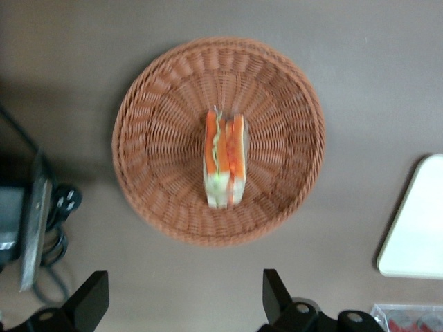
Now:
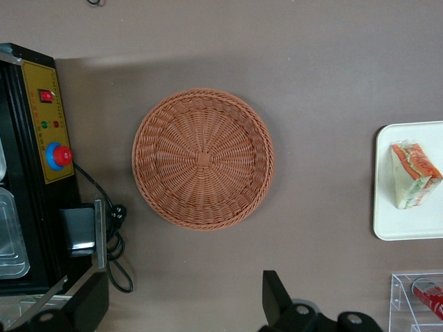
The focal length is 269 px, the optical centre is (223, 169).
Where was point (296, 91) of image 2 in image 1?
[359, 86]
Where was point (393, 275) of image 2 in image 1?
[375, 305]
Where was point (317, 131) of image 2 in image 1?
[363, 143]
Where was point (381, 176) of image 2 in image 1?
[405, 208]
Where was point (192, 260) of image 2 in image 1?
[164, 273]
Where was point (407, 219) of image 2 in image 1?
[409, 255]
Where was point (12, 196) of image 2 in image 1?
out of view
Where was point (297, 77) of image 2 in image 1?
[367, 68]
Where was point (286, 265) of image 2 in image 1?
hidden
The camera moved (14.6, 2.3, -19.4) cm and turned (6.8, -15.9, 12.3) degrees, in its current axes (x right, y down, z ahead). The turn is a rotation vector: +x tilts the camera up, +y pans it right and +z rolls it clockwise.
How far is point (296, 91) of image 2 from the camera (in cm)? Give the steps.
Same point in image 1: (359, 86)
Lens distortion: small
With the camera's turn undone = (359, 86) rotated by (-6.8, 15.9, -12.3) degrees = (439, 68)
Shift in x = 439 − 296 = 143 px
Pixels from centre = 439 − 223 = 216 px
Depth = (focal length × move right − pixels from centre × move ahead) / shift = (269 × 14.6 − 216 × (-19.4)) / 143 = (3927.4 − (-4190.4)) / 143 = 8117.8 / 143 = 56.8 cm
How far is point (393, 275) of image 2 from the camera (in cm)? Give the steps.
Same point in image 1: (375, 305)
Lens distortion: small
With the camera's turn undone = (375, 305) rotated by (-6.8, 15.9, -12.3) degrees = (557, 333)
Shift in x = 557 − 393 = 164 px
Pixels from centre = 557 − 223 = 334 px
Depth = (focal length × move right − pixels from centre × move ahead) / shift = (269 × 14.6 − 334 × (-19.4)) / 164 = (3927.4 − (-6479.6)) / 164 = 10407 / 164 = 63.5 cm
